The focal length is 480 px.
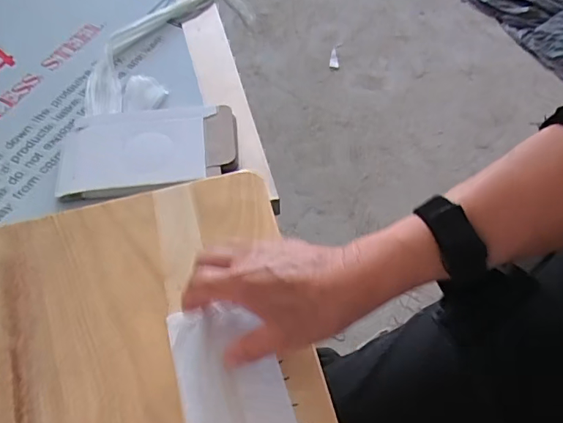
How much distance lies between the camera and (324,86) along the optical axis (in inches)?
49.22

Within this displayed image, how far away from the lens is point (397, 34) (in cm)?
134.2

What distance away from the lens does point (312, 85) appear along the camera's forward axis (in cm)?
127.8

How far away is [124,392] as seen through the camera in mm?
354

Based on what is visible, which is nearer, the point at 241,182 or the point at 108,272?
the point at 108,272

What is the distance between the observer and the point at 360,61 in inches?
51.93

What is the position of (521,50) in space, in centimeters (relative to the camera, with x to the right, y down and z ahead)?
(64.6, -43.2, 128.7)

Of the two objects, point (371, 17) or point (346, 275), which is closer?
point (346, 275)

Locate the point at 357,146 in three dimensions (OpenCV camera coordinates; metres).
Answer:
(0.180, -0.150, 1.132)

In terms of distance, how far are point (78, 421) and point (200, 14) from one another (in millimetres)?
548

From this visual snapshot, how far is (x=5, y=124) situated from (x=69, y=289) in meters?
0.280

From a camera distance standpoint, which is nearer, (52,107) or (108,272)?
(108,272)

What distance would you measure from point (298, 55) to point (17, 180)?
0.986m

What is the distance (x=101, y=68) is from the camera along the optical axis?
618 millimetres

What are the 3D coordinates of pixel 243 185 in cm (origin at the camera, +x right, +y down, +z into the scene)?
(-3.4, -2.3, 45.2)

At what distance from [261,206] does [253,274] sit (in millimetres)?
131

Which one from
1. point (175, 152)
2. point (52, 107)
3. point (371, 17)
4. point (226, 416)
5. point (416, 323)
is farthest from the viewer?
point (371, 17)

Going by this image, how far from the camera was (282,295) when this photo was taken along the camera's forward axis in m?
0.304

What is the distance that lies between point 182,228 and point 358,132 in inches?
31.88

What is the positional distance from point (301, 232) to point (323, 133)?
25.8cm

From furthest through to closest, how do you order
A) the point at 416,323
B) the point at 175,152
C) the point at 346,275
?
the point at 175,152 → the point at 416,323 → the point at 346,275

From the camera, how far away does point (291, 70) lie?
1.351 metres

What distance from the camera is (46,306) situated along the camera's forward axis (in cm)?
39.1
